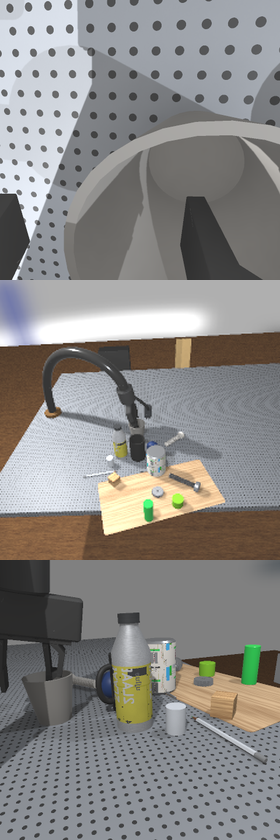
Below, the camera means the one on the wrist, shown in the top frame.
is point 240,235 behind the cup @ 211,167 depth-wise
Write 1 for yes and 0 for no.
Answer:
0
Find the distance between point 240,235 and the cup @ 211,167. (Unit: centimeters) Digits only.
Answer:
3.5
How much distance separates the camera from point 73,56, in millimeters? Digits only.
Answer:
126
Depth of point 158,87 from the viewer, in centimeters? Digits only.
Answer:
12.4
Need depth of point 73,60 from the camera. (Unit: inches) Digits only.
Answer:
5.0
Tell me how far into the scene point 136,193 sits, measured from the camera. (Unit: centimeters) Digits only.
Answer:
11.3
